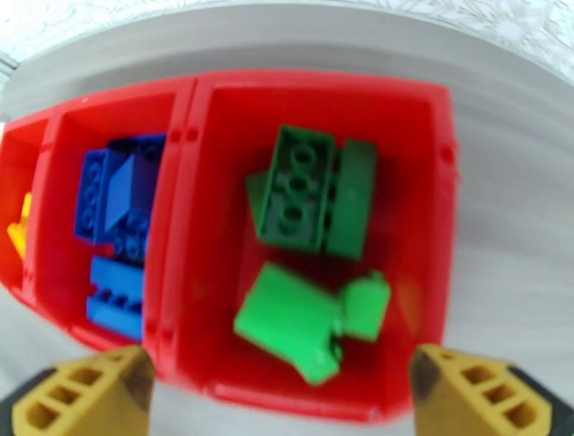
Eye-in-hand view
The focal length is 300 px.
quick check: the blue lego at (100, 162) left or right of the tool tip Left, no doubt.
How far is the green studded plastic brick at (288, 315) from the end of the gripper fingers? Estimated at 3.4 cm.
How far forward, along the gripper's axis, is the blue lego at (100, 162) from the tips of the jaws? 12.2 cm.
